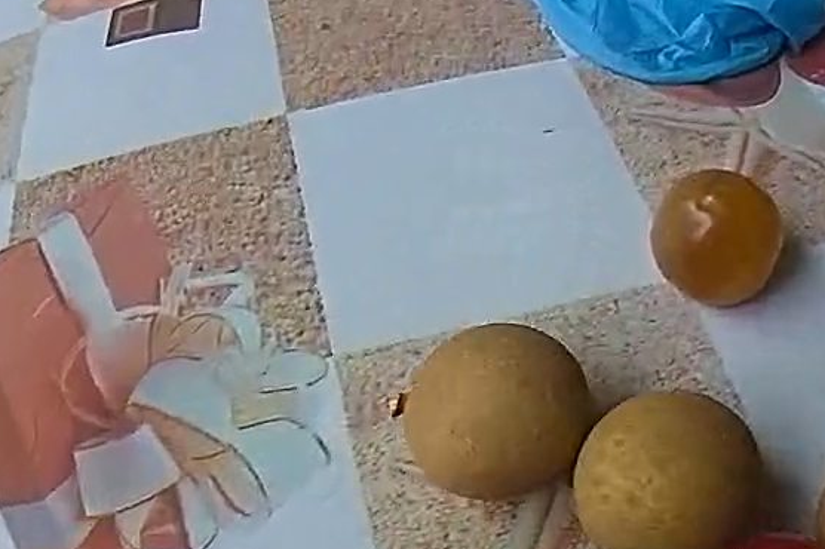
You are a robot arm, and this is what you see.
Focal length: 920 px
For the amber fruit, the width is 2.4 centimetres.
